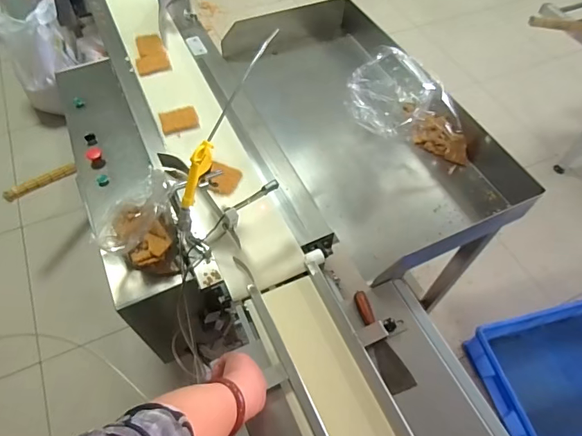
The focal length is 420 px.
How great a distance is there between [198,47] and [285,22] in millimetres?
253

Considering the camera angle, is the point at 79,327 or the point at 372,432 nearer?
the point at 372,432

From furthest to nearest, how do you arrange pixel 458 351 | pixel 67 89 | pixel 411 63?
pixel 458 351 > pixel 67 89 > pixel 411 63

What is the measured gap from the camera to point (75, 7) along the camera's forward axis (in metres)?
1.952

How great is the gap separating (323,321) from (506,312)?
50.07 inches

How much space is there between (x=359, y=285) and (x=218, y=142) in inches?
17.87

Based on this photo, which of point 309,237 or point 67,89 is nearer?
point 309,237

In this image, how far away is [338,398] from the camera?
2.190ft

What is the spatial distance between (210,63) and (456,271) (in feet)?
2.892

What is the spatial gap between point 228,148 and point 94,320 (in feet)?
3.116

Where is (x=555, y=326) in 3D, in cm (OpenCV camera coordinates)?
(91.9, 37.7, 144.6)

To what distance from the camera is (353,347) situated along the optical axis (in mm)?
709

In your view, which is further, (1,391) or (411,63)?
(1,391)

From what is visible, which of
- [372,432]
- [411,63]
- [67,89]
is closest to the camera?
[372,432]

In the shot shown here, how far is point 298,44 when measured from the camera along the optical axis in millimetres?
1212

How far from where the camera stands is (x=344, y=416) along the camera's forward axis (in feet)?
2.138

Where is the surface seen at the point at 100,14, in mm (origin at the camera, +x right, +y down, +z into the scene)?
(-563, -604, 1230)

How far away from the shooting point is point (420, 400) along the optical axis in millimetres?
670

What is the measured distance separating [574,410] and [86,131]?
178.2cm

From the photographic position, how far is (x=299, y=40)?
1.209 metres

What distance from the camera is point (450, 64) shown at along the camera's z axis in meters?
2.601

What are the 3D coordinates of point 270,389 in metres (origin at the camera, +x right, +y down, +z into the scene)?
(-0.034, 0.286, 0.694)

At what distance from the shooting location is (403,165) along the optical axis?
38.82 inches
